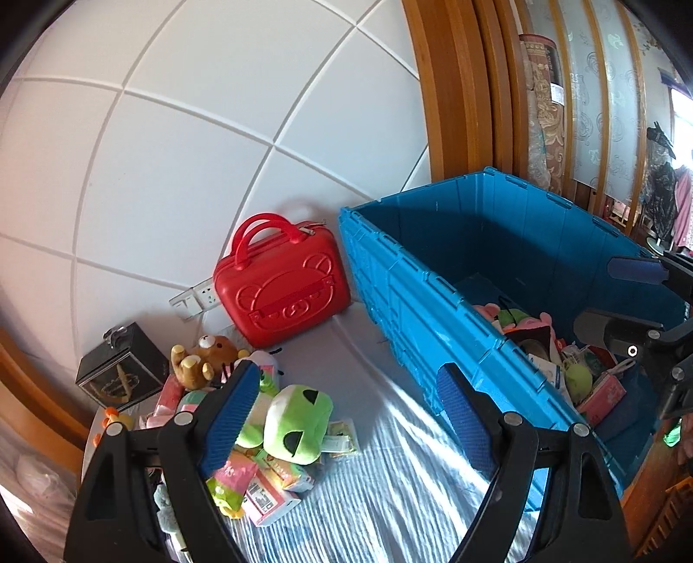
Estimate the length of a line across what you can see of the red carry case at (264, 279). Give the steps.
True span ≈ 28.1 cm
Edge pixels: (220, 301), (336, 245)
Span in the image = sqrt((336 - 220)^2 + (301 - 245)^2) = 129 px
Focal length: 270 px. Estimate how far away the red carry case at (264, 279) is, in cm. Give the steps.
Depth = focal length * true span / span in the image = 270 * 28.1 / 129 = 58.8 cm
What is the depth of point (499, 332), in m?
0.218
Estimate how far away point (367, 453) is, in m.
0.423
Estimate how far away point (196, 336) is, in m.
0.712
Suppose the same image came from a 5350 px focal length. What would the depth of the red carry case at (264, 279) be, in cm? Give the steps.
Depth = focal length * true span / span in the image = 5350 * 28.1 / 129 = 1165.4 cm
